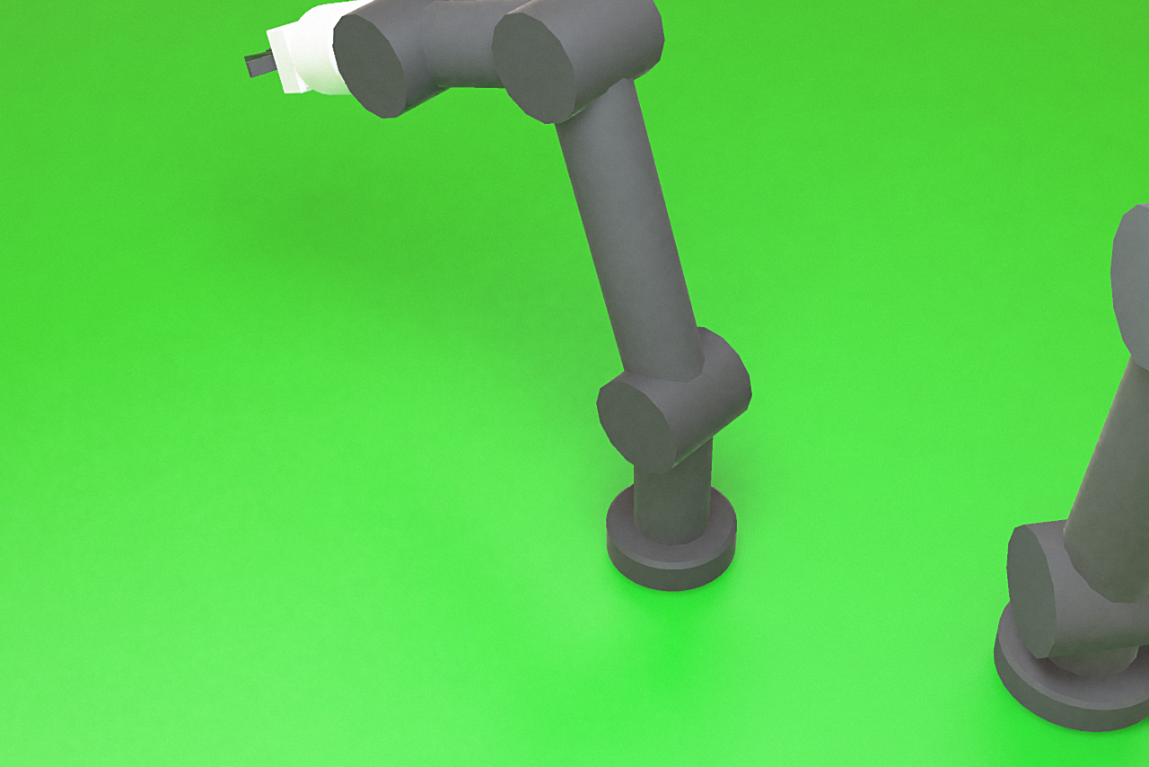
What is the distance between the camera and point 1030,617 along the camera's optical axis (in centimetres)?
133.1

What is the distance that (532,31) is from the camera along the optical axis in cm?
121.3

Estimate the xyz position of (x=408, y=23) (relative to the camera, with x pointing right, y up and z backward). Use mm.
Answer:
(-123, 267, -1295)

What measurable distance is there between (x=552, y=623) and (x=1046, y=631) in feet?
1.302

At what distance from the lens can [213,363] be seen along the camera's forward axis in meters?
1.701

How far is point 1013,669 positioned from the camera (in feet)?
4.451

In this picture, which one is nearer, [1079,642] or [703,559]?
[1079,642]

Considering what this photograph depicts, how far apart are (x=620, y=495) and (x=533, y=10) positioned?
1.528 feet

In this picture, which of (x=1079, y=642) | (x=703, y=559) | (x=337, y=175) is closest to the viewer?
(x=1079, y=642)

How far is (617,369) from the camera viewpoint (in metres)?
1.682

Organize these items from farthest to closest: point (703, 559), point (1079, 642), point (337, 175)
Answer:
point (337, 175)
point (703, 559)
point (1079, 642)

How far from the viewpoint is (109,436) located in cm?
162.5

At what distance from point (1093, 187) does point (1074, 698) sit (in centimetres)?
74.7

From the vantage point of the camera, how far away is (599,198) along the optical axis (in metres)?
1.281

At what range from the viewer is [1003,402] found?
1.635 meters

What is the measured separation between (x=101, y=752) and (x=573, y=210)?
2.617ft

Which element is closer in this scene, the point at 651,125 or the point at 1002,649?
the point at 1002,649

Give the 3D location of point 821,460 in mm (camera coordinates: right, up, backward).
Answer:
(225, -70, -1582)

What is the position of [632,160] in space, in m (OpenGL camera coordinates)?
(0.042, 0.163, -1.270)

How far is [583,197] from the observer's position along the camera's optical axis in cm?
128.9

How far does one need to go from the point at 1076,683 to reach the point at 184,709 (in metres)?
0.698

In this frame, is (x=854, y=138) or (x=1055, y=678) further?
(x=854, y=138)

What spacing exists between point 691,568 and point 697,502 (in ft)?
0.185
